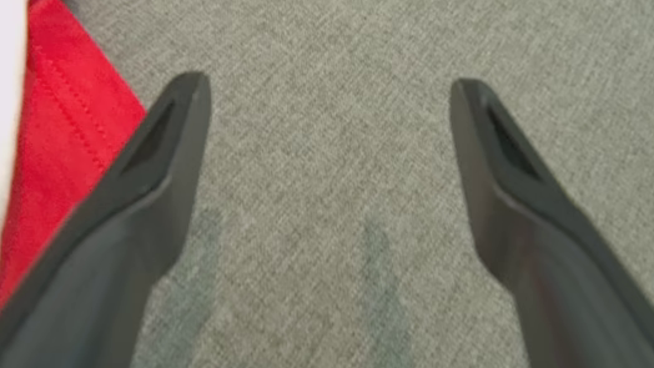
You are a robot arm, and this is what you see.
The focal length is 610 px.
1. Depth reading at the spot at pixel 8,86, in mm? Format: JSON
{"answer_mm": 128}
2. Need to know the nearer one: the spot at pixel 537,126 or the spot at pixel 3,43. Format: JSON
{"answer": "spot at pixel 3,43"}
3. How far is the spot at pixel 306,44 from the spot at pixel 8,86, in mm? Format: JSON
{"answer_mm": 72}
4. Camera distance of the spot at pixel 295,231, in mm? Format: JSON
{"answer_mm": 142}
5. how far away is the spot at pixel 400,353 from the camera in this shot
I need it in mm. Format: JSON
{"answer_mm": 141}
6. Say the depth of the spot at pixel 388,9. I need it in mm. Format: JSON
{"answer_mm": 167}
7. What's the camera's distance to the spot at pixel 306,44, in mm? Format: JSON
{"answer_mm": 156}
